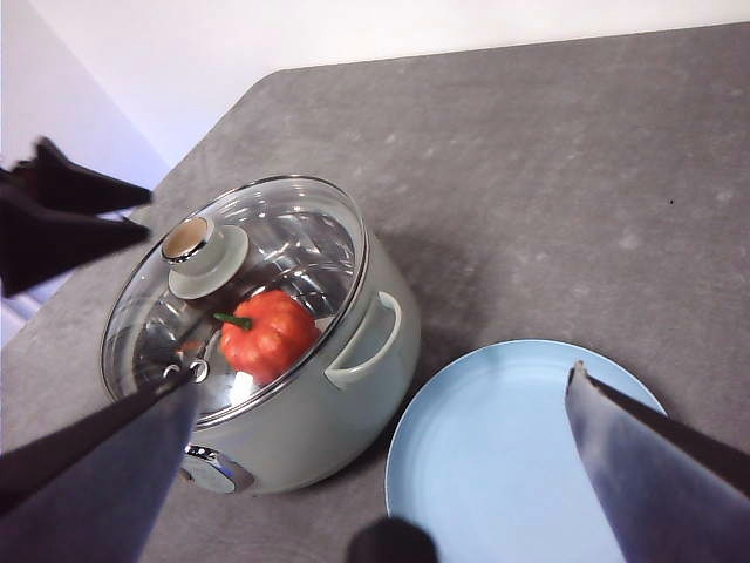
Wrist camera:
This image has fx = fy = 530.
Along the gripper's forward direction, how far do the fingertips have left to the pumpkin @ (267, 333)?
About 263 millimeters.
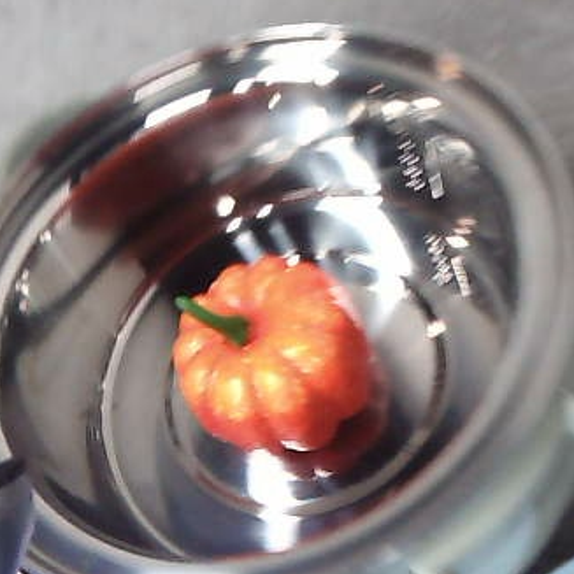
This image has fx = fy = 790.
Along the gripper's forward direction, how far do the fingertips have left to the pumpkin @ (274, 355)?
About 155 millimeters.
